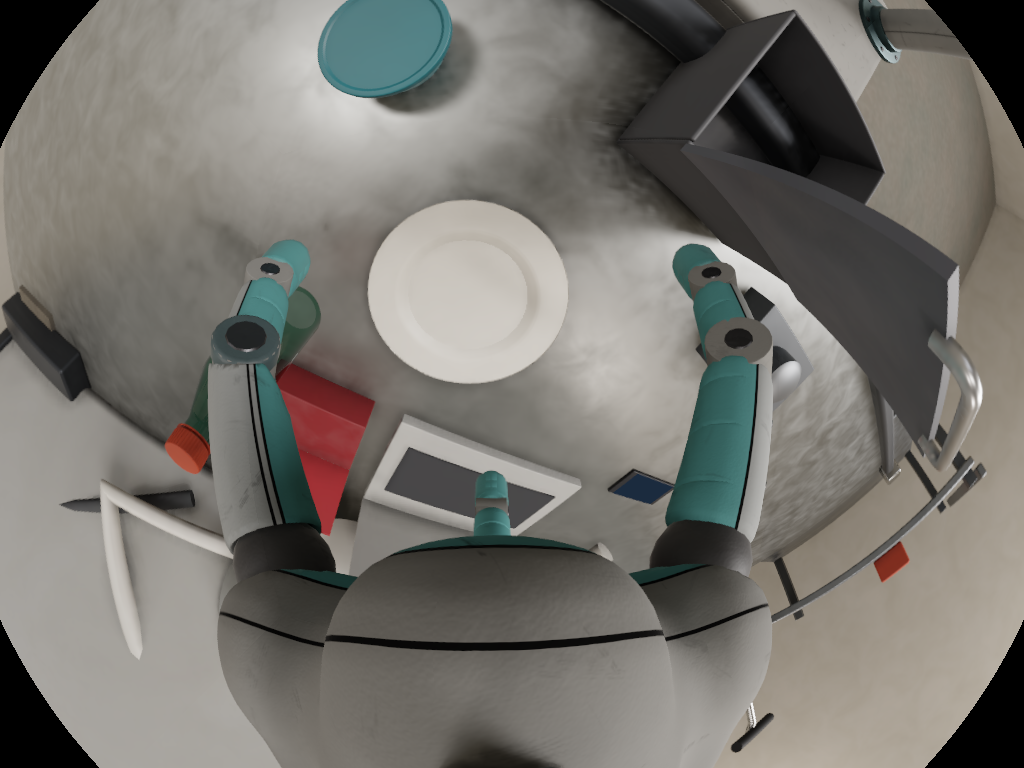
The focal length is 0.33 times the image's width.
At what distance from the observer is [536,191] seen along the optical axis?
0.270m

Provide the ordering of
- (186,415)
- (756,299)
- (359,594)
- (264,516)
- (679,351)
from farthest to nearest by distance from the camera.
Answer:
1. (186,415)
2. (679,351)
3. (756,299)
4. (264,516)
5. (359,594)

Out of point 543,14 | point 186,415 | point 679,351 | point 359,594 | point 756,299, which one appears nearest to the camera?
point 359,594

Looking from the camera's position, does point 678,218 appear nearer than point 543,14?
No

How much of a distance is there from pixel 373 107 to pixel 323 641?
340 millimetres

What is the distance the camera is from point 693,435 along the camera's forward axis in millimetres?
75

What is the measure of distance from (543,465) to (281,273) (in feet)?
1.506

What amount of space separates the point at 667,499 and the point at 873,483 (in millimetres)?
2102

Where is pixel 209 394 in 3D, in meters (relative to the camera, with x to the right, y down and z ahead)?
(-0.078, 0.003, 0.063)

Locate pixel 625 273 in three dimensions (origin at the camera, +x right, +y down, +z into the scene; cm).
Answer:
(11.6, -11.3, 32.2)

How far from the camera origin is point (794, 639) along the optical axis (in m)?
1.641

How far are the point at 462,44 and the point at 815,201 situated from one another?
28.7 centimetres

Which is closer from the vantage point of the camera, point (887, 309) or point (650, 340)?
point (887, 309)

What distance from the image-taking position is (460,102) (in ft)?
0.705

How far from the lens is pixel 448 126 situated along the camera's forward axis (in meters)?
0.228

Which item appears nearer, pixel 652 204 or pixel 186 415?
pixel 652 204

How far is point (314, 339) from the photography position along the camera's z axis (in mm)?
352

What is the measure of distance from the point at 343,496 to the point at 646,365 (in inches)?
21.91

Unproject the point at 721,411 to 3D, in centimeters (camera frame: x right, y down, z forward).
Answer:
(5.0, 0.7, 7.0)

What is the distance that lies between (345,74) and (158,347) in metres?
0.505

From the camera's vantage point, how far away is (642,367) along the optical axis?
399 mm

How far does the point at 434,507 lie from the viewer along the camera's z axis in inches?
21.41

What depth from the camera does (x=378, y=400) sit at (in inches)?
16.29
